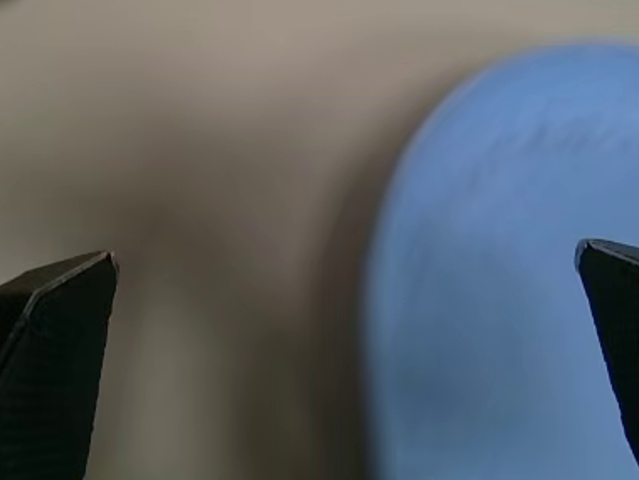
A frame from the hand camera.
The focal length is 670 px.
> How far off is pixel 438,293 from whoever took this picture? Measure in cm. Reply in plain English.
The depth of pixel 438,293 is 14.5 centimeters.
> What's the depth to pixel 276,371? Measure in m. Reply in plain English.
Seen from the camera, pixel 276,371 lies at a depth of 0.128 meters.
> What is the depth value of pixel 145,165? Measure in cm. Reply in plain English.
The camera sees pixel 145,165 at a depth of 14.0 centimeters.
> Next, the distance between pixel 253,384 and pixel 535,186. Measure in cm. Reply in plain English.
Pixel 253,384 and pixel 535,186 sit about 9.0 centimeters from each other.
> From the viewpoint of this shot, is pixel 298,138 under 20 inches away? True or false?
true
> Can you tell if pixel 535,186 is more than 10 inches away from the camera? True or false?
false
